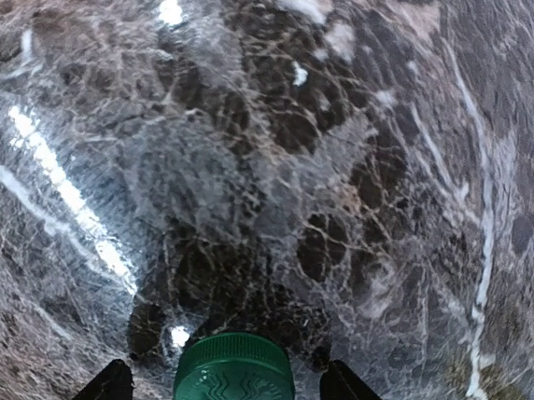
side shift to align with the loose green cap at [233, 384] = 0.2 centimeters to the right.
